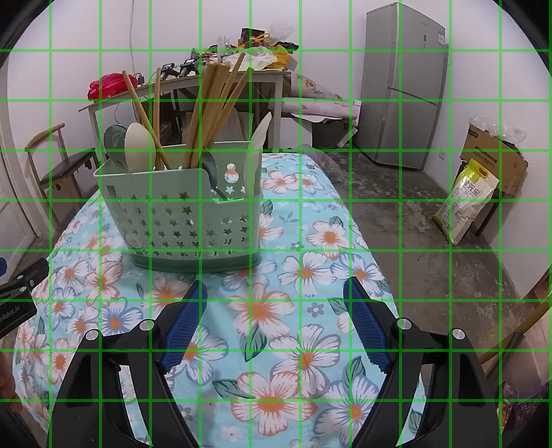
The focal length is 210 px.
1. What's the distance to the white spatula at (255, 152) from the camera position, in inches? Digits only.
6.4
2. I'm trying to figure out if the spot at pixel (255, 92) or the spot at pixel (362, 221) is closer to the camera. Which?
spot at pixel (362, 221)
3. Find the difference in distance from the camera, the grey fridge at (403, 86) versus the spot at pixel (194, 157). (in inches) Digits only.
42.2
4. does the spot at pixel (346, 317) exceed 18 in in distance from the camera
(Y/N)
N
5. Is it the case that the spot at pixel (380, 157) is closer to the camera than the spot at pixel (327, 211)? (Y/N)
N
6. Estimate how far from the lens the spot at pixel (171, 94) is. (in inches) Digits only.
63.6
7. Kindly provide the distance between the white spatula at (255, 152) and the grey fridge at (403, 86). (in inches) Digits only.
74.7
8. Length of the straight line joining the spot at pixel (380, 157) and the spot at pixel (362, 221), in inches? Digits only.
37.3
